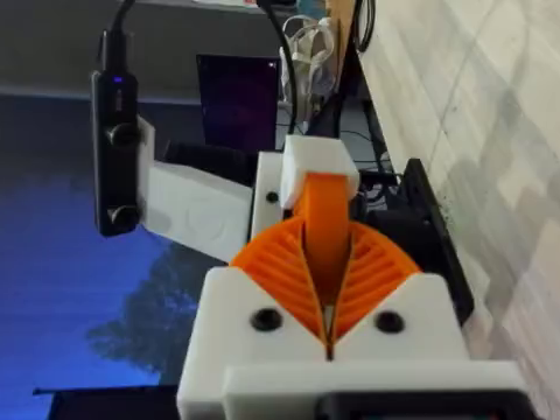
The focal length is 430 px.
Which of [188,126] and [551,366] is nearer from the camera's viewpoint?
[551,366]

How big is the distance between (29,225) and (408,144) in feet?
8.57

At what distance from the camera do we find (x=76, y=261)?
2468mm

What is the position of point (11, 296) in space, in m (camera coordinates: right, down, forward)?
(-1.364, 0.443, 2.313)

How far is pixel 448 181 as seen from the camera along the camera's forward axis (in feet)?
1.36

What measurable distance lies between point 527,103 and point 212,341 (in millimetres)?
283

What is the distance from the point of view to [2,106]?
3.18 metres

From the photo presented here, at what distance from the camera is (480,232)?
0.35 m

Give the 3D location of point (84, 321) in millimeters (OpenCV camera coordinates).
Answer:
(-983, 564, 2265)

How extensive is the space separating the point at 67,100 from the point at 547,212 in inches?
141.10

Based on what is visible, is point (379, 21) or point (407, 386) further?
point (379, 21)

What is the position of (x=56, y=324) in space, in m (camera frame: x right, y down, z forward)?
(-1.105, 0.572, 2.240)

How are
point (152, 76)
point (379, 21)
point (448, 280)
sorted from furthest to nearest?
point (152, 76) → point (379, 21) → point (448, 280)

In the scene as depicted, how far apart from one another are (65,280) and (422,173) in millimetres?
2355

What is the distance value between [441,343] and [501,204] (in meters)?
0.24

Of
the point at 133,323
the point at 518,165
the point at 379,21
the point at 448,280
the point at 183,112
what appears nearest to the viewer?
the point at 518,165

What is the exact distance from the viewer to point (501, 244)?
1.057ft

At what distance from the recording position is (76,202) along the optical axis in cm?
272.2

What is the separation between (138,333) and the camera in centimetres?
225.5

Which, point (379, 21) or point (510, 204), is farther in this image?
point (379, 21)

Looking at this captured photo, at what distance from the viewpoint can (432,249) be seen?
41.2 centimetres

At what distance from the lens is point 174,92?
303.9 centimetres

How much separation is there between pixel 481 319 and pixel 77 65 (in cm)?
337.9
